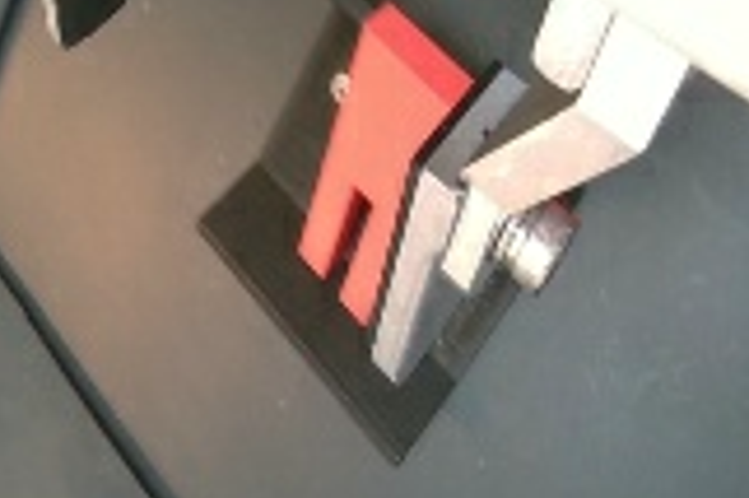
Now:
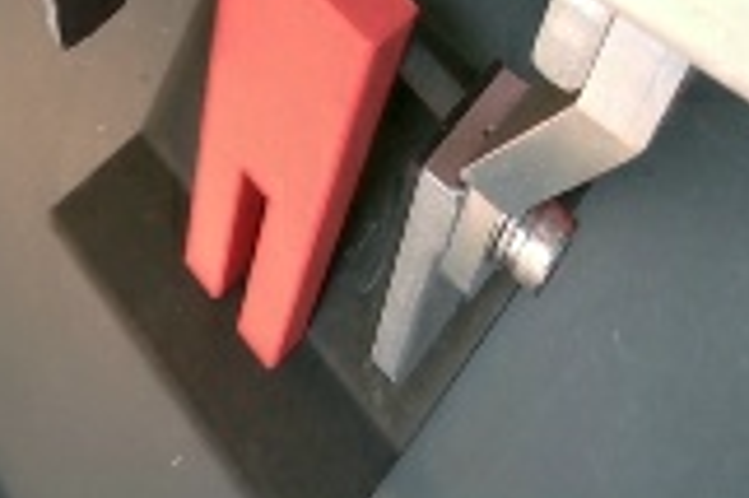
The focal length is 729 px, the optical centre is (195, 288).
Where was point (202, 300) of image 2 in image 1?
[313, 279]
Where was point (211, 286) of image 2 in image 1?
[319, 270]
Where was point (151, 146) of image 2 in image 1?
[266, 172]
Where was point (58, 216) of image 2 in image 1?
[201, 223]
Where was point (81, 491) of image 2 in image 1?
[202, 434]
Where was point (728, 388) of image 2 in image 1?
[676, 321]
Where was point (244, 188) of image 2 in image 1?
[354, 199]
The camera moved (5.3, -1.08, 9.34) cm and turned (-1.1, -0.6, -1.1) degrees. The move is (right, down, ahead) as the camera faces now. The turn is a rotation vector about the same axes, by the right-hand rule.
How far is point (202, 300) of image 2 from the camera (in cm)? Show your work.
In image 1: (313, 279)
Lens distortion: small
Corrected for the turn = (313, 279) rotated by (1.1, 0.6, 1.1) degrees = (321, 267)
Shift in x = 321 - 202 = 119 px
Pixels from centre = 321 - 195 = 126 px
Depth = (focal length · move right - pixels from centre · move ahead) / shift = (729 · 5.3 - 126 · 9.34) / 119 = (3863.7 - 1176.84) / 119 = 2686.86 / 119 = 22.6 cm
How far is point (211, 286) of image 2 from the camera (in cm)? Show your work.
In image 1: (319, 270)
Lens distortion: small
Corrected for the turn = (319, 270) rotated by (1.1, 0.6, 1.1) degrees = (327, 258)
Shift in x = 327 - 211 = 116 px
Pixels from centre = 327 - 195 = 132 px
Depth = (focal length · move right - pixels from centre · move ahead) / shift = (729 · 5.3 - 132 · 9.34) / 116 = (3863.7 - 1232.88) / 116 = 2630.82 / 116 = 22.7 cm
